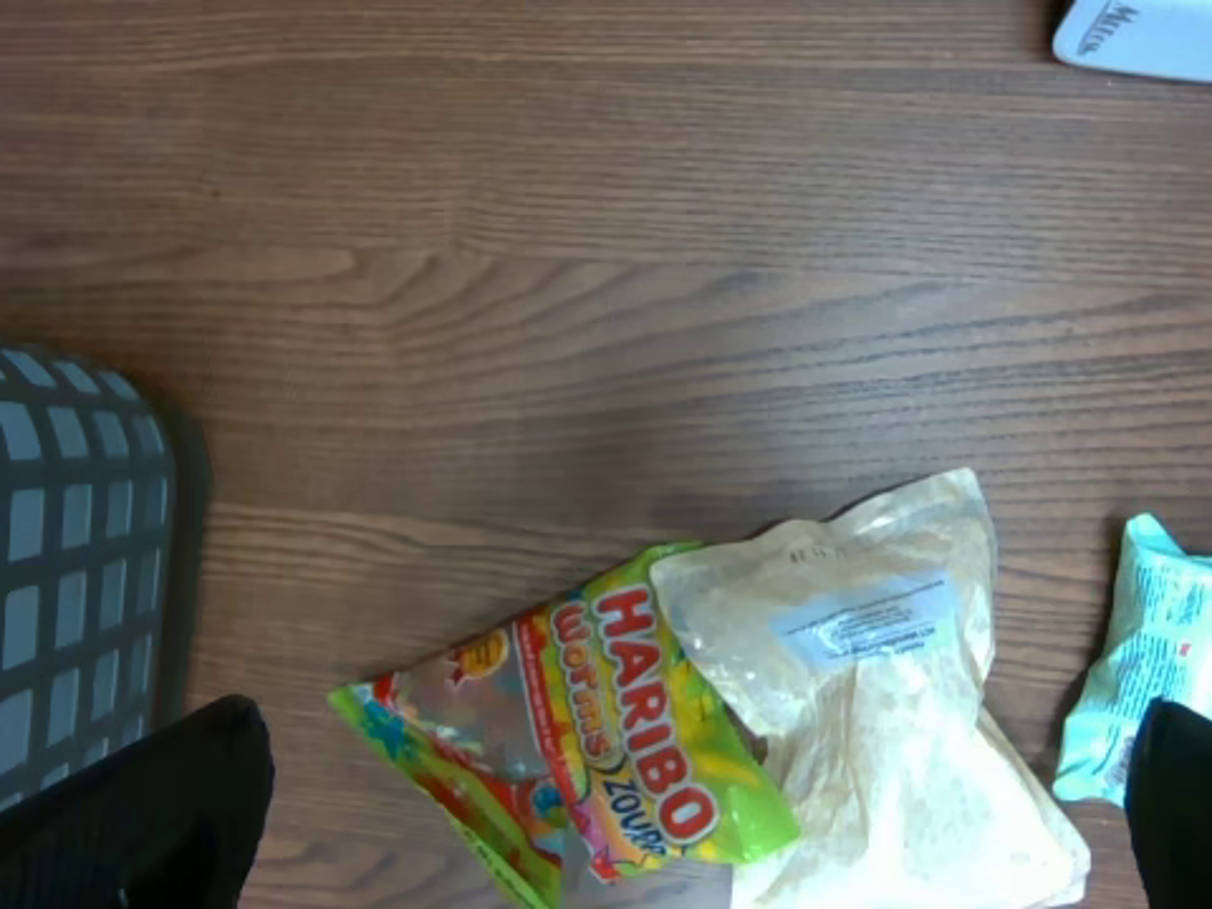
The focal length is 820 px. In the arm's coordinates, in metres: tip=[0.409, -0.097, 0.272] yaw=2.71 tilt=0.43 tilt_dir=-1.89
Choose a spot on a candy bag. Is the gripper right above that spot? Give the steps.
Candy bag: at (554, 728)
Going straight down, the gripper lands at: (720, 518)
Error right in the image ≈ -0.065 m
Error up in the image ≈ -0.081 m
Image right, in the arm's axes = (cos(yaw), sin(yaw)) = (cos(2.71), sin(2.71)) = (-0.908, 0.418)
Image up, in the arm's axes = (-sin(yaw), cos(yaw)) = (-0.418, -0.908)
Move = error right · image right + error up · image up = -0.065 · (-0.908, 0.418) + (-0.081) · (-0.418, -0.908) = (0.093, 0.046) m
Target = tip + move = (0.409, -0.097) + (0.093, 0.046) = (0.502, -0.051) m
Length of the move = √(0.093² + 0.046²) = 0.104 m
Lined up (within 0.02 m)? 0.104 ≥ 0.02, so no
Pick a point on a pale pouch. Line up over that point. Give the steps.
Pale pouch: at (1210, 614)
Going straight down, the gripper lands at: (720, 518)
Error right in the image ≈ 0.195 m
Error up in the image ≈ -0.031 m
Image right, in the arm's axes = (cos(yaw), sin(yaw)) = (cos(2.71), sin(2.71)) = (-0.908, 0.418)
Image up, in the arm's axes = (-sin(yaw), cos(yaw)) = (-0.418, -0.908)
Move = error right · image right + error up · image up = 0.195 · (-0.908, 0.418) + (-0.031) · (-0.418, -0.908) = (-0.164, 0.110) m
Target = tip + move = (0.409, -0.097) + (-0.164, 0.110) = (0.245, 0.013) m
Length of the move = √((-0.164)² + 0.110²) = 0.197 m
Lined up to begin with (within 0.02 m)? 0.197 ≥ 0.02, so no
